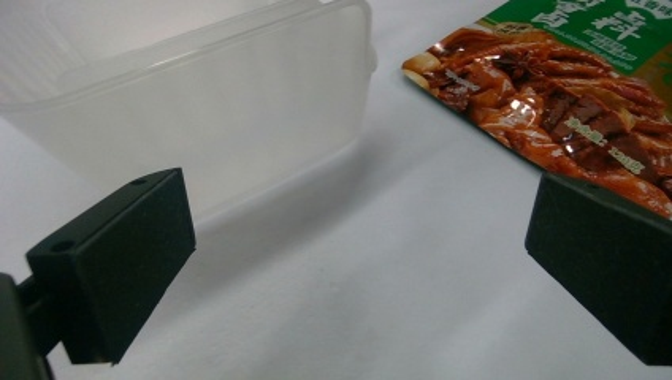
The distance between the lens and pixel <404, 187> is 18.6 cm.
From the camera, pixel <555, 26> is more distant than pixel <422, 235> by 7.1 cm.
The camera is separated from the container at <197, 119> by 12.7 cm.
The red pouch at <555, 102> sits 19.9 cm from the camera.
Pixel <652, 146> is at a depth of 18.4 cm.
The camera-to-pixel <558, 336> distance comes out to 14.1 cm.
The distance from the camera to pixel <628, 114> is 19.3 cm.
